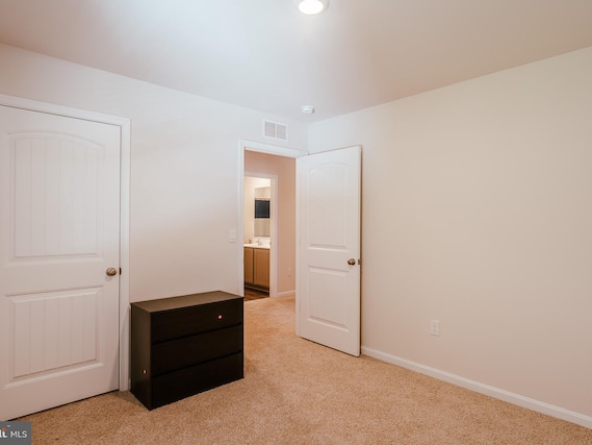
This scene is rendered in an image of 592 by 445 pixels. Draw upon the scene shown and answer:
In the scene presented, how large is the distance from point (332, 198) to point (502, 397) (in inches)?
86.4

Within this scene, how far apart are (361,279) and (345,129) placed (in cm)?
156

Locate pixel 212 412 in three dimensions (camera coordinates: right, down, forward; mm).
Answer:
(-569, 1292, 2442)

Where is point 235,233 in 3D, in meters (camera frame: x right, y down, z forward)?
(-0.58, 0.11, 3.45)

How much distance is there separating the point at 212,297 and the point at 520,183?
8.27ft

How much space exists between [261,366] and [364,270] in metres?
1.34

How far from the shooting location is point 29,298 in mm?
2386

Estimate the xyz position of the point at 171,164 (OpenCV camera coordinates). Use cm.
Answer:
(-106, -49, 303)

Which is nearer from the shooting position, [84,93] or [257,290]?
[84,93]

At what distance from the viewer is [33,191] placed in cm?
239

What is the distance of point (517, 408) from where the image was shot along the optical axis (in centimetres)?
254

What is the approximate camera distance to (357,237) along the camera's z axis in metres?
3.51

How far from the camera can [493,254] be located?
2.73 metres

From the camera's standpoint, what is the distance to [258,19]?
2010 mm

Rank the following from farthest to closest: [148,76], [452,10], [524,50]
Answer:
[148,76] > [524,50] > [452,10]

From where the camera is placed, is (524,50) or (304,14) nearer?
(304,14)

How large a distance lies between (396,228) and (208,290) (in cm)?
183

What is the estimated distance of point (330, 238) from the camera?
3.74 metres

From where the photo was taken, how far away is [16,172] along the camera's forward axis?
2.32 metres

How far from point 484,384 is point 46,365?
3180 millimetres

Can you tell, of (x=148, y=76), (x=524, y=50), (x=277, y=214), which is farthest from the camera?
(x=277, y=214)

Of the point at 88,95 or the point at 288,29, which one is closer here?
the point at 288,29

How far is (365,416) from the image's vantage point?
2409 mm
